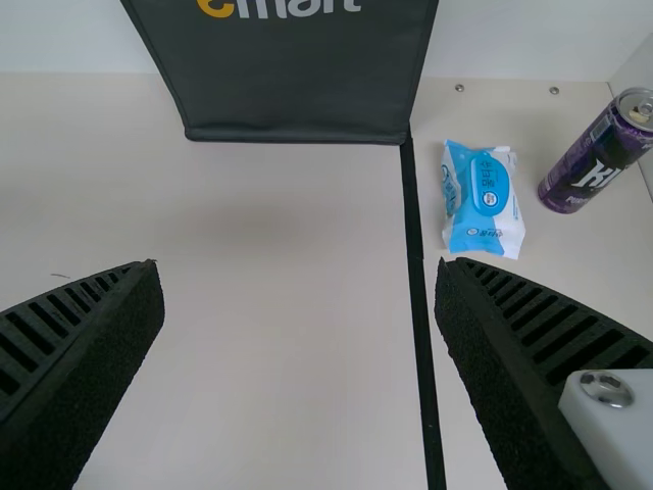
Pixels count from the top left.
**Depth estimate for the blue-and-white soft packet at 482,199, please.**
44 centimeters

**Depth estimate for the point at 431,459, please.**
38 centimeters

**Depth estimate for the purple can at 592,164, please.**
42 centimeters

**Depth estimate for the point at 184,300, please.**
44 centimeters

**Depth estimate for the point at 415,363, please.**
42 centimeters

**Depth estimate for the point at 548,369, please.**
7 centimeters

